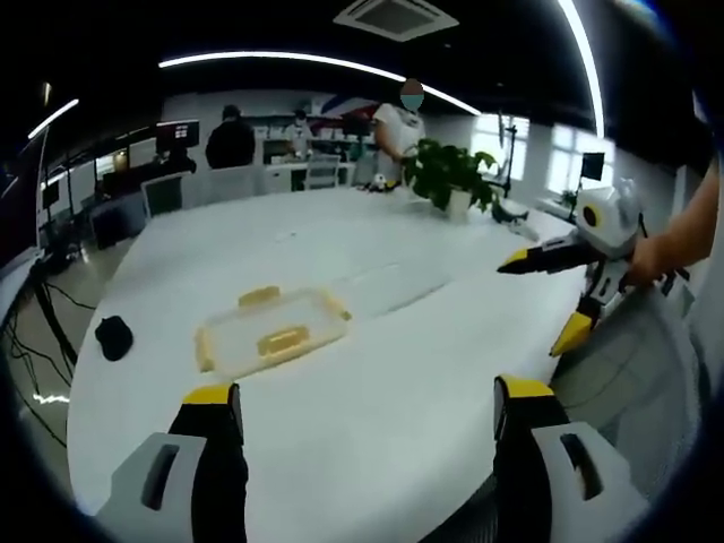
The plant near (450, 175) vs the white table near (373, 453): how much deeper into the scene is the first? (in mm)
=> 571
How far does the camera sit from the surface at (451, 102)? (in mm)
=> 3912
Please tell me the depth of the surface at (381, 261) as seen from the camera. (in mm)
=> 476
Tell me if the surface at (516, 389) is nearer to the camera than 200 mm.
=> Yes.
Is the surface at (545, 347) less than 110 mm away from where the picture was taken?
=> No.
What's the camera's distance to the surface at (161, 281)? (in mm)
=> 339
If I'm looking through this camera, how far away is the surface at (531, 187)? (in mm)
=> 3839
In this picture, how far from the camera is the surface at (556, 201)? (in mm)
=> 3515
